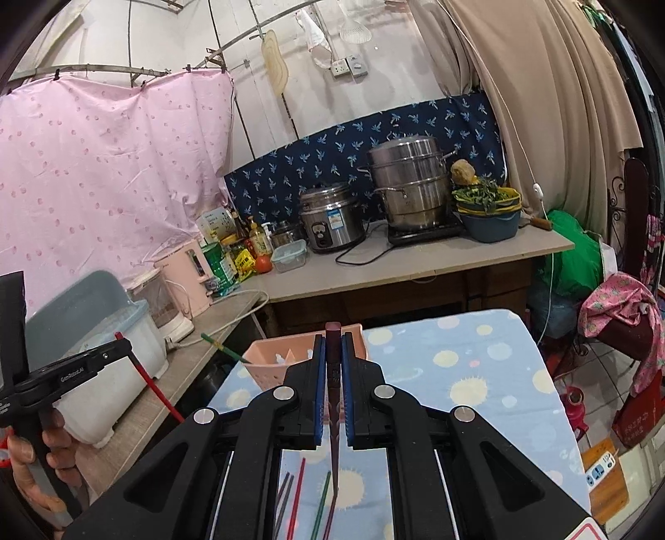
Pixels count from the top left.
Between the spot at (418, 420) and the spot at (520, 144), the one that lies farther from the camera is the spot at (520, 144).
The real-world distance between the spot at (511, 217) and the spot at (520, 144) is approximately 45.4 cm.
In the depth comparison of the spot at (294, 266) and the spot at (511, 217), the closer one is the spot at (511, 217).
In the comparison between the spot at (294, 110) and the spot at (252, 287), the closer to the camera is the spot at (252, 287).
